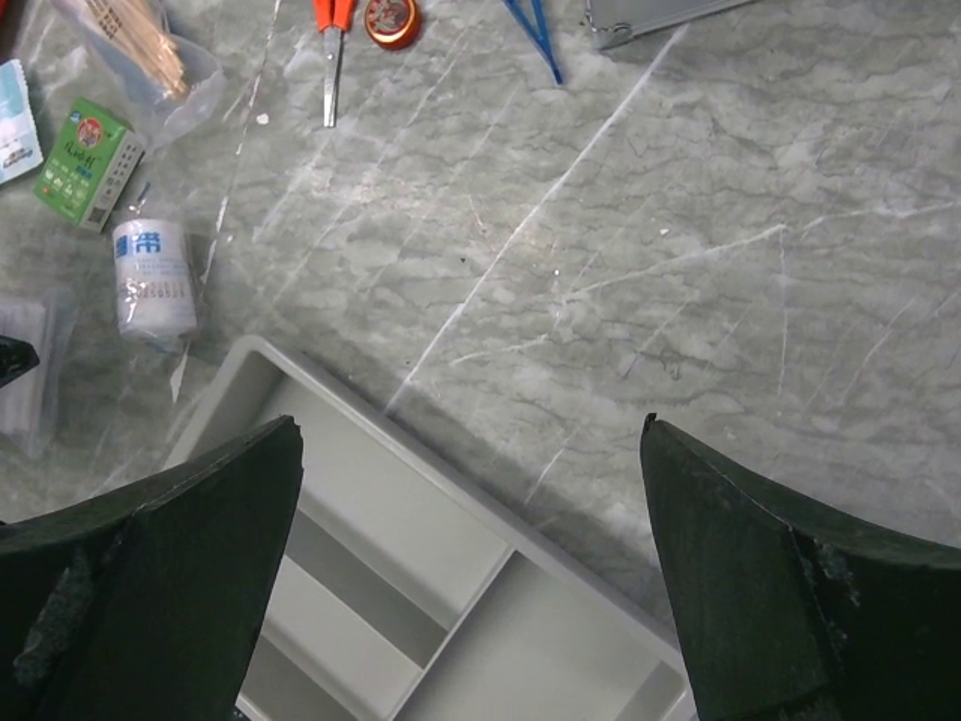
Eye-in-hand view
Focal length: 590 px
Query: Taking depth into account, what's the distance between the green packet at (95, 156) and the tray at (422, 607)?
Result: 27.6 cm.
